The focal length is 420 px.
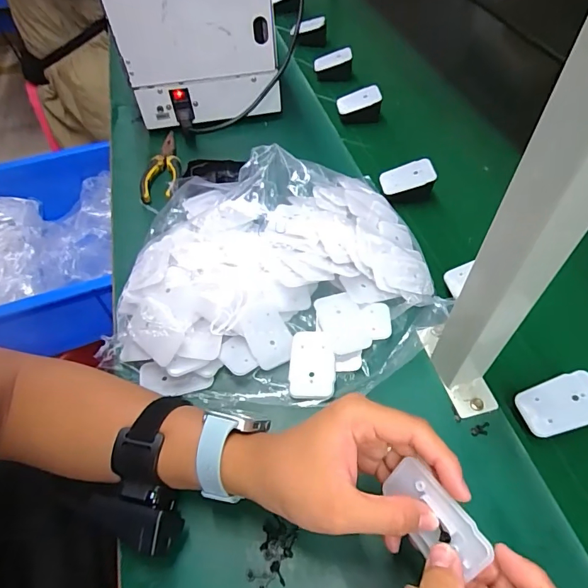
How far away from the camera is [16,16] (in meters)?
1.227

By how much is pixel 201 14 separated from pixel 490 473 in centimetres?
62.9

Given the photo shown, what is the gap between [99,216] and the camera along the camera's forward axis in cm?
77.0

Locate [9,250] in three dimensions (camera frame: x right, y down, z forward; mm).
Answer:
(-496, -75, 761)

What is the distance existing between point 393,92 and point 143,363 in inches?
24.61

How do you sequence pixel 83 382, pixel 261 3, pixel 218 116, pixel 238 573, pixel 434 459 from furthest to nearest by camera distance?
1. pixel 218 116
2. pixel 261 3
3. pixel 83 382
4. pixel 238 573
5. pixel 434 459

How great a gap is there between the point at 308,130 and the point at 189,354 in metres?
0.457

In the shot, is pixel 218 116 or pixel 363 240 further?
pixel 218 116

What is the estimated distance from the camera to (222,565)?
32.0 cm

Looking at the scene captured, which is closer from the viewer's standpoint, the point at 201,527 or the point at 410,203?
the point at 201,527

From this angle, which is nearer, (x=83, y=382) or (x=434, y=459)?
(x=434, y=459)

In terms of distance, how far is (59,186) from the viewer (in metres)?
0.899

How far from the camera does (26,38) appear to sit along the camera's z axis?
1263 millimetres

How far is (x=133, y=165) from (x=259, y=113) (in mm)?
210

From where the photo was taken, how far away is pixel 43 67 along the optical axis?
1.306 metres

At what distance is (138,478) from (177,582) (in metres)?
0.084

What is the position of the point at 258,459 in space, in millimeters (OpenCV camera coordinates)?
(-23, 109, 278)

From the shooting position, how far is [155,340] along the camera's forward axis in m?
0.414

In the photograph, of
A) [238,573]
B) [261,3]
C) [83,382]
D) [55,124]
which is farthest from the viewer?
[55,124]

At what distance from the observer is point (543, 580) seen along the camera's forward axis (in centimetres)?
20.7

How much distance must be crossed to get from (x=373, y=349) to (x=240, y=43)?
47.1 centimetres

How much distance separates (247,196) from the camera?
0.463 metres

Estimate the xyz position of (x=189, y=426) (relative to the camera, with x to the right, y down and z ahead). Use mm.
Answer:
(-77, 99, 316)
